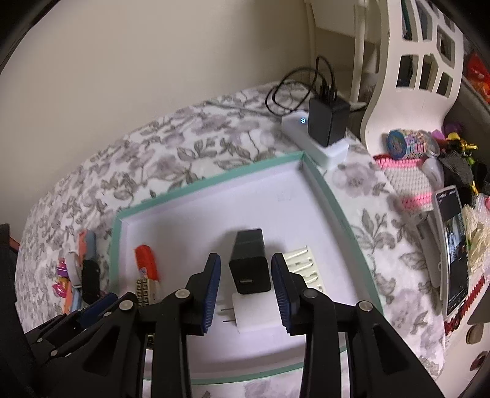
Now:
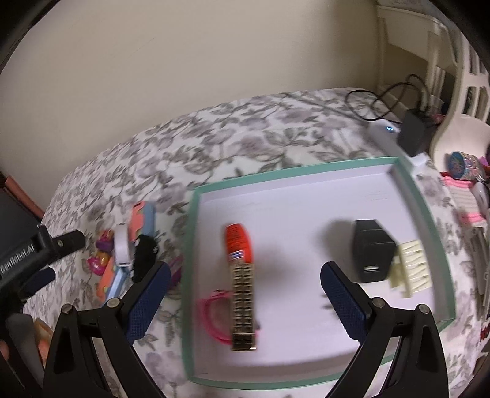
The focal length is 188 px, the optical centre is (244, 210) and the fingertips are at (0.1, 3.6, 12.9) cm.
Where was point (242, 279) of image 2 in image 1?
[141, 293]
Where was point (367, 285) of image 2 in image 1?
[252, 296]
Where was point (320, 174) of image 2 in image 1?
[221, 184]
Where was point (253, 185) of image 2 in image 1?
[159, 206]
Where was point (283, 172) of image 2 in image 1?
[184, 189]
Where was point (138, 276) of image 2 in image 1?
[85, 294]
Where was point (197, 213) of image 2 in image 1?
[119, 237]
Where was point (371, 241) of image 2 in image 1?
[239, 255]
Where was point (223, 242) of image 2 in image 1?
[138, 261]
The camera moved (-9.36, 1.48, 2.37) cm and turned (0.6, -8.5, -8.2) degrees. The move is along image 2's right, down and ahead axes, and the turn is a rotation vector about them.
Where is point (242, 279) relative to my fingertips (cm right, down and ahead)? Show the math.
Same point in image 1: (141, 293)
Lens distortion: too large to triangulate
Depth by eye ≈ 15.8 cm
Right of the camera ≈ -0.1 cm
Down from the camera ≈ 6.0 cm
Offset = (right, down, depth) - fingertips = (-0.1, 6.0, 15.8) - (0.1, 3.6, 12.9) = (-0.2, 2.4, 2.9) cm
Is that point where the fingertips would close? no
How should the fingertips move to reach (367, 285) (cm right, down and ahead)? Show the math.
Same point in image 1: (252, 296)
Lens distortion: too large to triangulate
Depth by eye ≈ 14.4 cm
Right of the camera ≈ 12.1 cm
Down from the camera ≈ 7.4 cm
Offset = (right, down, depth) - fingertips = (12.1, 7.4, 14.4) - (0.1, 3.6, 12.9) = (12.0, 3.8, 1.5) cm
Is that point where the fingertips would close? no
